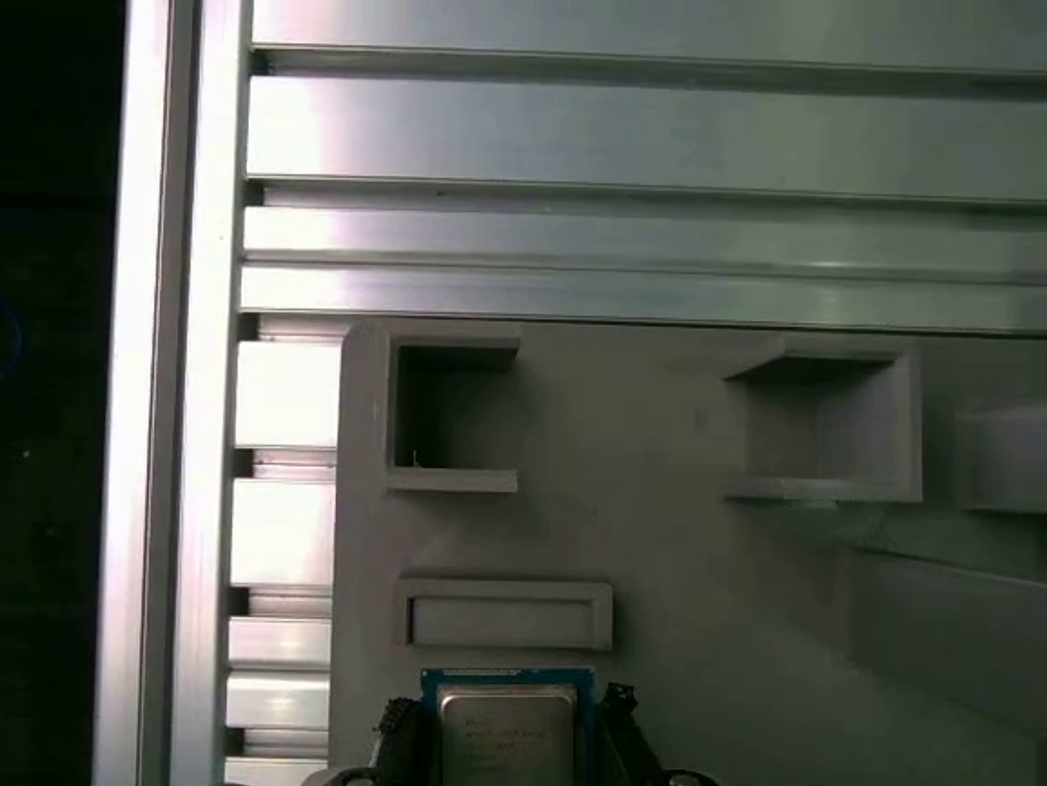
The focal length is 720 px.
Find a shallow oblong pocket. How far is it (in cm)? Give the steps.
Location: (507, 618)
Edge pixels: (397, 612), (612, 616)
Span in the image = √((612 - 397)² + (616 - 612)²) = 215 px
True span ≈ 5.7 cm
Depth = focal length × true span / span in the image = 720 × 5.7 / 215 = 19.1 cm
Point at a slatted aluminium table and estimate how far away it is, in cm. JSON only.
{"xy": [614, 146], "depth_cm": 21.5}
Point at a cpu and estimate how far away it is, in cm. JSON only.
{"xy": [507, 759], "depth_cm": 14.4}
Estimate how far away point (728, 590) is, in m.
0.202
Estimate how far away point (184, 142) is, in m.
0.217
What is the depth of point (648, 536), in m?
0.203
